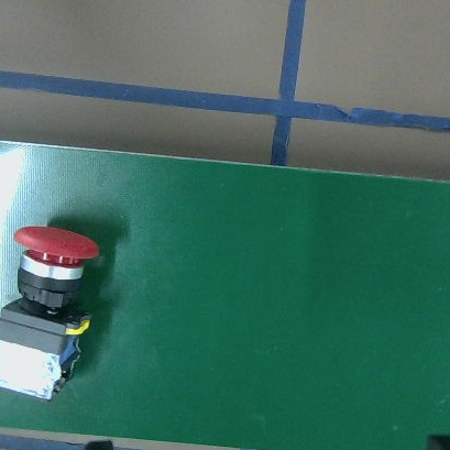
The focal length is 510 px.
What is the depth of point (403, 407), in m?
0.267
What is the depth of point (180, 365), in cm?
26.5
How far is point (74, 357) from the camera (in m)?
0.254
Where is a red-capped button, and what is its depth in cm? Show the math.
Location: (52, 244)
Edges: (15, 237), (97, 256)
Apparent span = sqrt((97 - 15)^2 + (256 - 237)^2) = 84 px
Actual span: about 3.8 cm
Depth = focal length * actual span / apparent span = 510 * 3.8 / 84 = 23.1 cm
